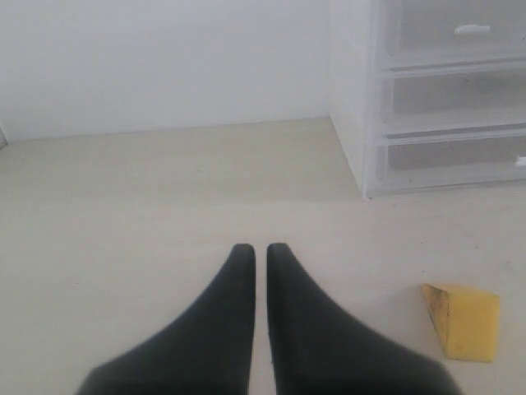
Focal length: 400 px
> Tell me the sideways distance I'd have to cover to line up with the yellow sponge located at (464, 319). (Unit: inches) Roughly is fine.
Right 5 inches
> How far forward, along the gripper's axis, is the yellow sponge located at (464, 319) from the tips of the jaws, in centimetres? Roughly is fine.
About 13 centimetres
